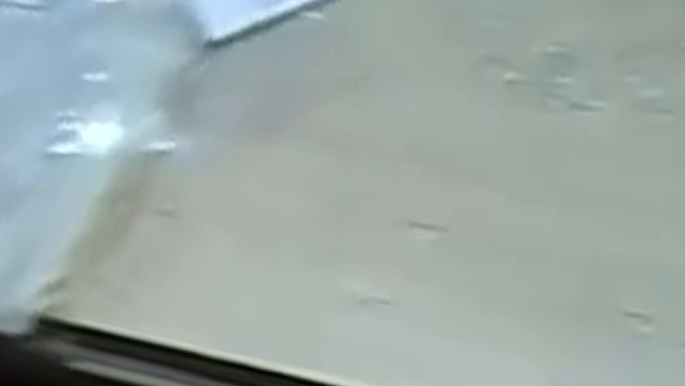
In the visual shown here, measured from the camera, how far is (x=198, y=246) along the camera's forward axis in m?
0.465

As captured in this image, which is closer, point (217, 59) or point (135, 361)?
point (135, 361)

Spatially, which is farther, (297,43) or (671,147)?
(297,43)

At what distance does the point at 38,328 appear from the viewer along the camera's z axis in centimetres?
46.4

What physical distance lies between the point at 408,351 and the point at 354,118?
0.308 ft

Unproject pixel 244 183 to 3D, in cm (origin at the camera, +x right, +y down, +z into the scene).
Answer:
(-3.2, -0.3, 47.8)

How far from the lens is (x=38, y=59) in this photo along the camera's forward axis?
0.528 m

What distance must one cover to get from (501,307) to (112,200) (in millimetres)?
138

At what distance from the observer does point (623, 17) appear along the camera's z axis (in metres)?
0.507

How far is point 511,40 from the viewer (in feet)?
1.655

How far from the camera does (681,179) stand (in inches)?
18.07

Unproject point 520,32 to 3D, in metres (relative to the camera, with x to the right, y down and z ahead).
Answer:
(0.063, -0.057, 0.506)

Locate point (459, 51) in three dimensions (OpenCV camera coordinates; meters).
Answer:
(0.041, -0.050, 0.503)

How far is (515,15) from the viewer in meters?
0.511

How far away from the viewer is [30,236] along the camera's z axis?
1.586ft

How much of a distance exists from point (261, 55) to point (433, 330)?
0.135 metres

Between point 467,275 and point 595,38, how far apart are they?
0.111 meters

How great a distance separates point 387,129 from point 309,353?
9.0 cm

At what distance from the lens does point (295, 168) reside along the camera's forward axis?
0.480 m

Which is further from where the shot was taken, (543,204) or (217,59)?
(217,59)

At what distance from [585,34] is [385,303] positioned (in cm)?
13.1
